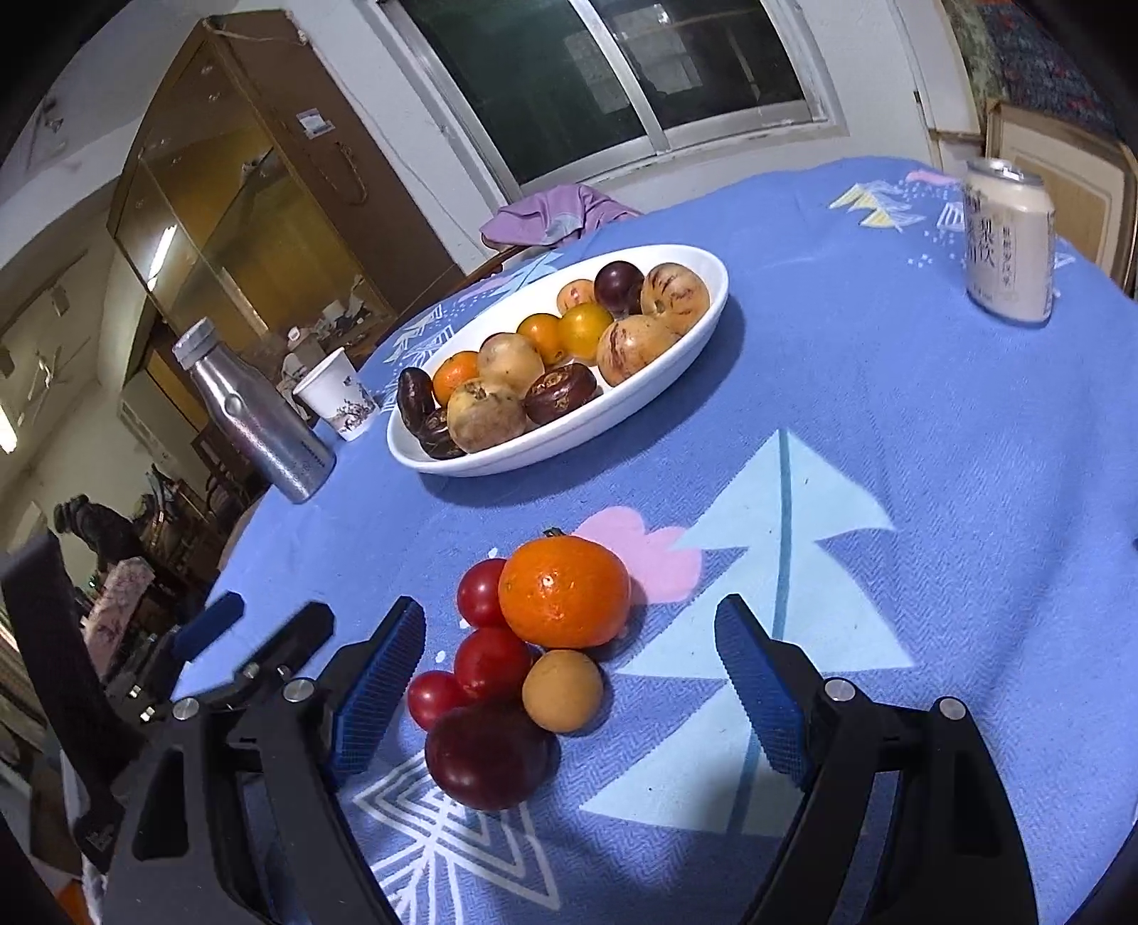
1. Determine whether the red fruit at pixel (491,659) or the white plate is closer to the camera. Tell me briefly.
That would be the red fruit.
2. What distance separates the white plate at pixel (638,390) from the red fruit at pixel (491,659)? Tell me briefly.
Roughly 12.7 cm.
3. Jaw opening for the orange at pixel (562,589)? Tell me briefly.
That'd be about 4.3 cm.
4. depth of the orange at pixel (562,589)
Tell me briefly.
Depth: 13.2 cm.
